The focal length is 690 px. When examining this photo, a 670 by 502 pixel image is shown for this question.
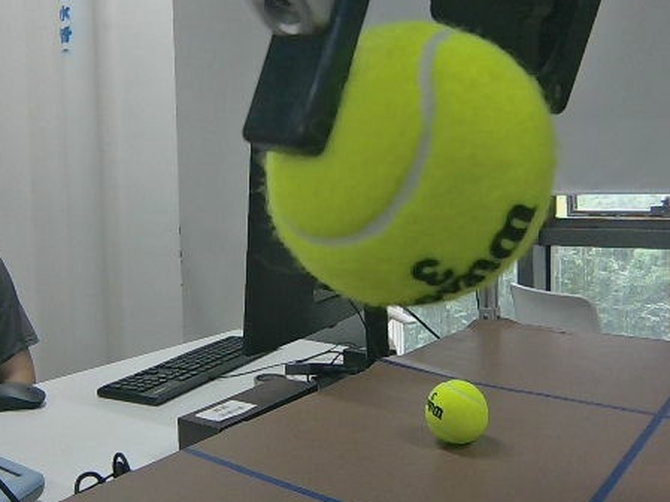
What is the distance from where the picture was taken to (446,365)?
42.54 inches

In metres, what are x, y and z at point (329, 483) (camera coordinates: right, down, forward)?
(-0.006, 0.224, 0.683)

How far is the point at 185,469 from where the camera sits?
716 millimetres

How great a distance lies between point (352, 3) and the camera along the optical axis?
0.472ft

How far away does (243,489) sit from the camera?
0.670 m

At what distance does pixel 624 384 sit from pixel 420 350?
1.072 ft

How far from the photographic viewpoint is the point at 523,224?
0.518 ft

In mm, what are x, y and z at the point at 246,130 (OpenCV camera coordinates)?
(-19, -26, 148)

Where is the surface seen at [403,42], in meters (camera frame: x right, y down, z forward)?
(0.015, -0.045, 0.149)

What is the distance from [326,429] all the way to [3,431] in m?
0.596

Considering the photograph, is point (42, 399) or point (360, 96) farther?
point (42, 399)

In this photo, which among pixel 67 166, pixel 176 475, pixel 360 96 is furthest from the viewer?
pixel 67 166

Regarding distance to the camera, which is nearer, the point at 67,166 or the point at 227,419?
the point at 227,419

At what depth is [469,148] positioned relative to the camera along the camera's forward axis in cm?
14.5

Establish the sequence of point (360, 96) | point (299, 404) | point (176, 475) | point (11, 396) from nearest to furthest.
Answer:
point (360, 96) < point (176, 475) < point (299, 404) < point (11, 396)

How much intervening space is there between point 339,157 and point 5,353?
5.065 ft

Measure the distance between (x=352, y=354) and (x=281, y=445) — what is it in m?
0.665

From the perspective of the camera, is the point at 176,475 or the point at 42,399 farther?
the point at 42,399

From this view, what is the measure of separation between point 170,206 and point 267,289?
4.703 ft

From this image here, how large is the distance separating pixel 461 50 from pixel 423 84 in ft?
0.049

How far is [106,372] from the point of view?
1428 millimetres

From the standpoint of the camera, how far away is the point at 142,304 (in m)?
2.516

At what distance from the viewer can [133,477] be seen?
697mm
